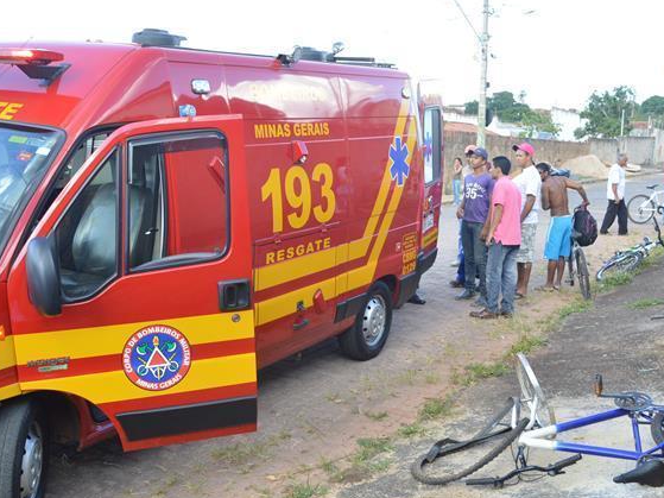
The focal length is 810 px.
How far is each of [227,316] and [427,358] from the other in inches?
152

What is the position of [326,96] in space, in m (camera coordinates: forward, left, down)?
(7.07, 0.05, -1.33)

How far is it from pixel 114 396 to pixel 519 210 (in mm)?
5882

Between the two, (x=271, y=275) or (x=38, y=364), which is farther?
(x=271, y=275)

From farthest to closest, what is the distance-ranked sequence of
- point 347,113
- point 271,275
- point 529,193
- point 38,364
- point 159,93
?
point 529,193 > point 347,113 > point 271,275 > point 159,93 > point 38,364

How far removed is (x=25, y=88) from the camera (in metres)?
4.92

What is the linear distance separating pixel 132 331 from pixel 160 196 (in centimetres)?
88

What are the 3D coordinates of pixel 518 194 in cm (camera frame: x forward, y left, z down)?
(908, -210, -61)

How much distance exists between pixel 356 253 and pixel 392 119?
5.14ft

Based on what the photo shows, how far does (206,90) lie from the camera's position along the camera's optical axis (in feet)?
18.4

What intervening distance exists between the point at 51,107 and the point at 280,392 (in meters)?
3.41

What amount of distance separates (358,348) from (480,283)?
2.92 meters

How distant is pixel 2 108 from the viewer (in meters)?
4.83

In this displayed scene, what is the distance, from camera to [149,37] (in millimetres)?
5611

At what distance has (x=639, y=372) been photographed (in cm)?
660

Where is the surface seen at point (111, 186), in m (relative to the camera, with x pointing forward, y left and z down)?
(4.58, 1.25, -0.36)

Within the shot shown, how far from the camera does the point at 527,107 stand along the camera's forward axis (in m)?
70.4

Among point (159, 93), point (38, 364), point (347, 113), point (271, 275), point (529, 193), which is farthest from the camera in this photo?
point (529, 193)

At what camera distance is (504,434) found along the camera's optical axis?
4.98m

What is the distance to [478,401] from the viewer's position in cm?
673

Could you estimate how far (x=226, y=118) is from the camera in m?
4.91

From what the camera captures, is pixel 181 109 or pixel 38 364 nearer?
pixel 38 364

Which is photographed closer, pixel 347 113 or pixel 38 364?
pixel 38 364
